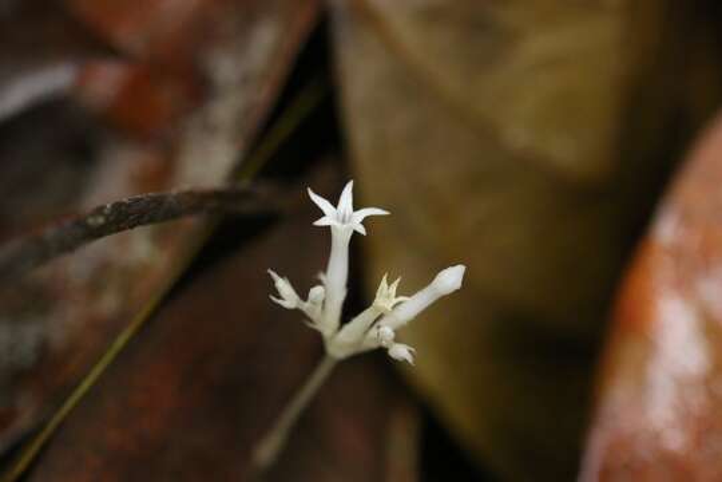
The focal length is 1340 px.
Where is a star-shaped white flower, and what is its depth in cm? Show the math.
Position in the image: (344, 212)
Endpoints: (312, 200), (388, 213)
Span in the image = sqrt((388 - 312)^2 + (213 - 200)^2) = 77 px
True span ≈ 1.0 cm
Distance from the camera = focal length * true span / span in the image = 1340 * 1.0 / 77 = 17.4 cm
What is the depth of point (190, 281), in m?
0.209
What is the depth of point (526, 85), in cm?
23.7
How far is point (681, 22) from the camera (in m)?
0.259
